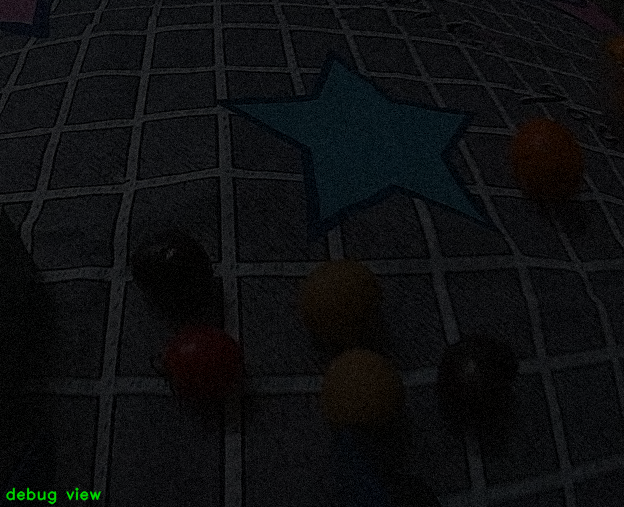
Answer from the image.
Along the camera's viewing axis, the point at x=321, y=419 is 14.3 centimeters out.
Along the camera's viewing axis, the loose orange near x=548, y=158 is 20.1 centimeters out.
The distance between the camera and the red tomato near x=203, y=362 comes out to 13.0 centimeters.
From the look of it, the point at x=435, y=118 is 24.3 centimeters from the camera.
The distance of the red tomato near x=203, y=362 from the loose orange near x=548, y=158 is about 17.3 centimeters.
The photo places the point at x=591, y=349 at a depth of 17.6 centimeters.
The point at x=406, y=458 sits 14.0 centimeters from the camera.
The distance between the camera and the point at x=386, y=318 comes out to 16.8 centimeters.
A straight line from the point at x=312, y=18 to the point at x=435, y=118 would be 11.1 centimeters long.
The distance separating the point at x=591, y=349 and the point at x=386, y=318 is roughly 9.4 centimeters.
